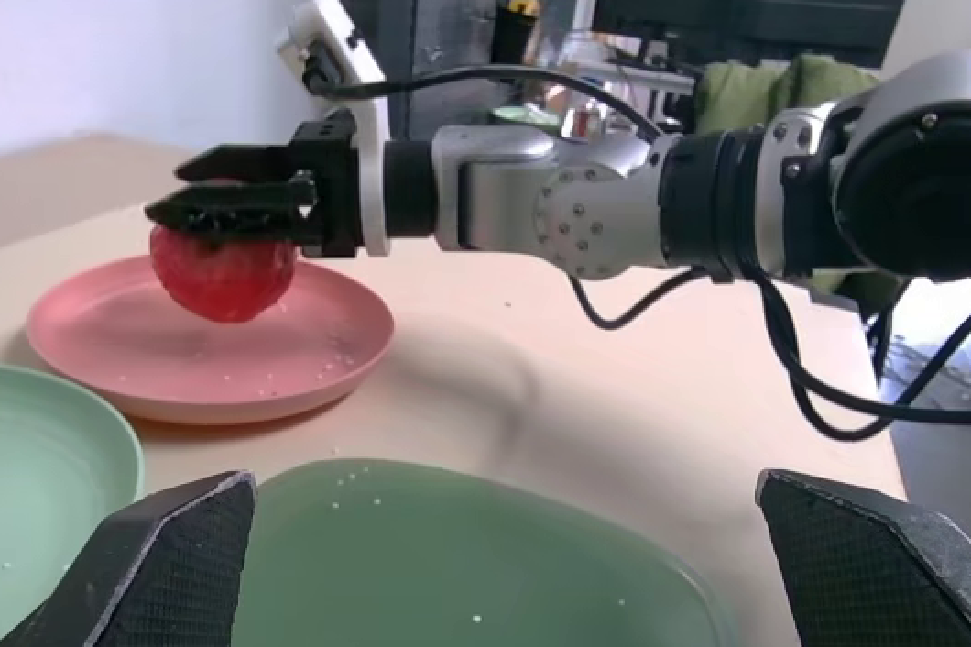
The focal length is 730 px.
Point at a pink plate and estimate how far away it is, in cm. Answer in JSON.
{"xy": [109, 328], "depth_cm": 40.9}
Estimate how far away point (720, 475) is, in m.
0.364
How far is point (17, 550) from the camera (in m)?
0.265
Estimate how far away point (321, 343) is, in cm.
43.0
